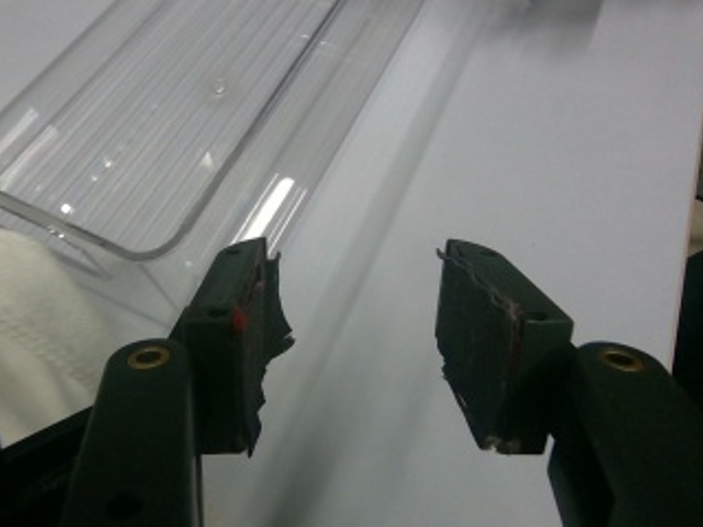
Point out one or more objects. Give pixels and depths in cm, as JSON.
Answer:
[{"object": "tray", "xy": [130, 121], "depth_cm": 24.3}]

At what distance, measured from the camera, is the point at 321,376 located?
18.3cm

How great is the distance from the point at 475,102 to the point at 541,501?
0.186m

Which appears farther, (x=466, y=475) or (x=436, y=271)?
(x=436, y=271)

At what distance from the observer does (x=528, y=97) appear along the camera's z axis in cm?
25.5

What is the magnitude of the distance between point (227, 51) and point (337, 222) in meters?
0.133

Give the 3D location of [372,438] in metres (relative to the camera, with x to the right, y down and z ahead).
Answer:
(0.007, 0.063, 0.174)

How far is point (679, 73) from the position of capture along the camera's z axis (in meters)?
0.263

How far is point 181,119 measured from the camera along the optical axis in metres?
0.244

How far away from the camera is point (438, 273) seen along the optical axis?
205mm

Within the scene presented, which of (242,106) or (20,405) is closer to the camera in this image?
(20,405)

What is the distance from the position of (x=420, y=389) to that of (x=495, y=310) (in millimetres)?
108

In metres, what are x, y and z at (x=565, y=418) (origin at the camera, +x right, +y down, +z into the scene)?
(0.031, 0.023, 0.073)

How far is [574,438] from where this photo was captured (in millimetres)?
69

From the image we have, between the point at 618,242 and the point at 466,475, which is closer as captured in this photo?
the point at 466,475

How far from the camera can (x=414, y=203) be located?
0.222m

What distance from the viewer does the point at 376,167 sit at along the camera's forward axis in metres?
0.231
